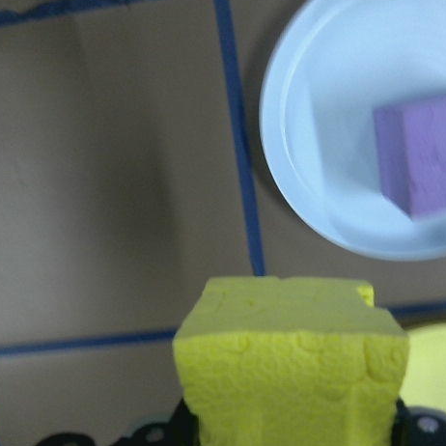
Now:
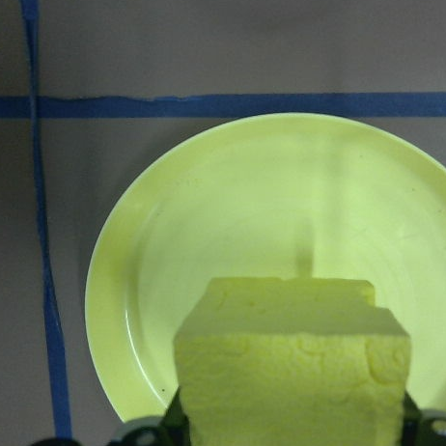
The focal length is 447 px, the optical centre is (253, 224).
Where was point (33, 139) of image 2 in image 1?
hidden
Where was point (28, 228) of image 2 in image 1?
hidden
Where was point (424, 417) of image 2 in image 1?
on the gripper
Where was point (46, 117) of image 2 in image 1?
hidden
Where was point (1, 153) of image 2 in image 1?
hidden
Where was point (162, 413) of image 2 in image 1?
on the gripper
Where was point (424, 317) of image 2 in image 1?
out of view
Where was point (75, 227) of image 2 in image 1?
hidden
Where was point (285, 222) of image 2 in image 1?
[431, 370]
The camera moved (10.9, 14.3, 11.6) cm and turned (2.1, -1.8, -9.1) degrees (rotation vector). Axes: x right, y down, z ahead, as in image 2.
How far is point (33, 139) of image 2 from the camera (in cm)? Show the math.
Same point in image 1: hidden, so can't triangulate
Estimated depth ≈ 21.9 cm
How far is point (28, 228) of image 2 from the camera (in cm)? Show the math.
Same point in image 1: hidden, so can't triangulate
Estimated depth ≈ 22.9 cm
